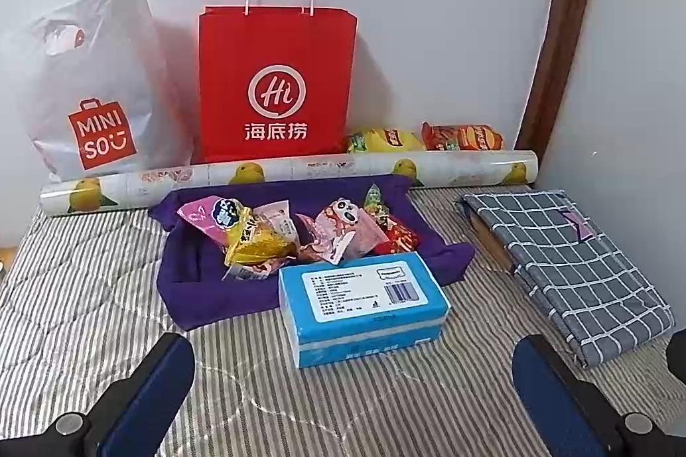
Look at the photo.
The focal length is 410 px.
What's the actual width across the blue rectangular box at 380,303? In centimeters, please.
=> 9.7 centimeters wide.
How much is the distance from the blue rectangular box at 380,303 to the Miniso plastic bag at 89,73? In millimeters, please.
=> Just about 467 millimeters.
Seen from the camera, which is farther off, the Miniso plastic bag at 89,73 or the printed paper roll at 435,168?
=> The printed paper roll is deeper.
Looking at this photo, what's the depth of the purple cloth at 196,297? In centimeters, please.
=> Around 39.4 centimeters.
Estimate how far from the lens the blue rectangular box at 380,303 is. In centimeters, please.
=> It's 38.6 centimeters away.
